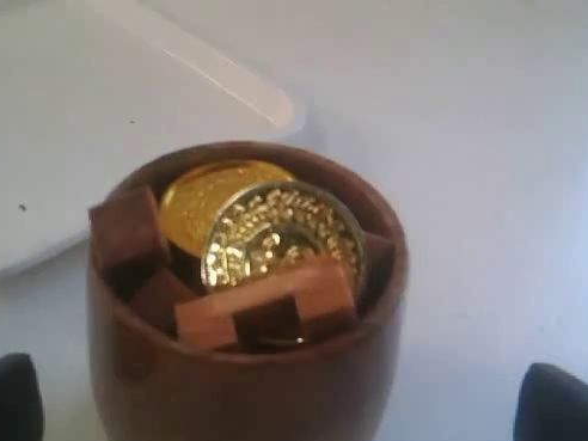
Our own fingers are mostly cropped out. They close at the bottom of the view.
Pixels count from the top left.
shift to point the fingers at the white tray at (30, 102) - left 12 centimetres, up 5 centimetres
forward distance from the fingertips along the tool axis to the white tray at (30, 102) - 20 centimetres
the brown wooden cup at (230, 435) offset left or right of the gripper - left 1 centimetre
